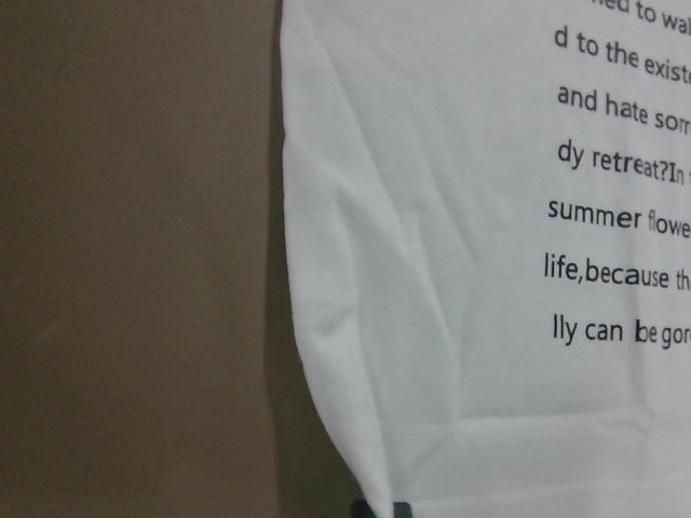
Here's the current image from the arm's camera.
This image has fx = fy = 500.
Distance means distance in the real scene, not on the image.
> Could you work out the distance between pixel (187, 378) and pixel (324, 453)?
approx. 1.9 inches
> What's the spatial distance between pixel (346, 26) and pixel (350, 70)?
approx. 0.6 inches
> Looking at this photo, what's the depth of pixel (350, 70)?
approx. 6.5 inches
> distance from camera to pixel (276, 444)?
approx. 6.0 inches
> Estimate the true distance between pixel (276, 444) and pixel (492, 476).
approx. 3.1 inches
> Would you say pixel (205, 362) is behind pixel (492, 476), depth-wise, from the camera's view?
no
> Please tell me the depth of pixel (187, 378) as seen from the camera.
approx. 5.7 inches
> Range to pixel (324, 453)?
approx. 6.2 inches
